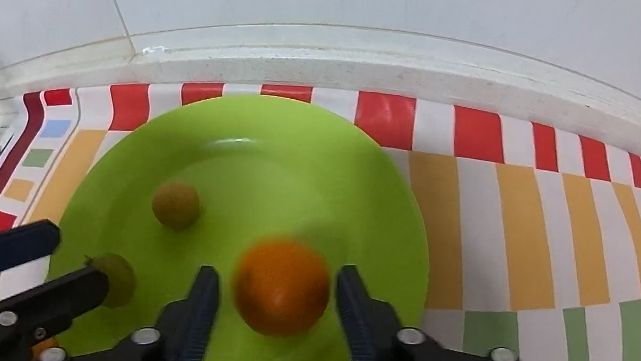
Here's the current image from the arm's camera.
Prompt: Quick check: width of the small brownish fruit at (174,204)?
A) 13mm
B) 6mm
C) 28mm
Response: C)

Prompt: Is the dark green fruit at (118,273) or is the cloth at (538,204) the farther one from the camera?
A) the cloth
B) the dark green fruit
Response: A)

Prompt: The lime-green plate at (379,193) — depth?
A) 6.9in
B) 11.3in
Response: A)

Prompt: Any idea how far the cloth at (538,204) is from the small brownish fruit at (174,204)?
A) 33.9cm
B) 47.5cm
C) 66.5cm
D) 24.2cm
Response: D)

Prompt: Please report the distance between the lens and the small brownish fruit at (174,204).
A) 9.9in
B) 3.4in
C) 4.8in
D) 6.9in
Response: D)

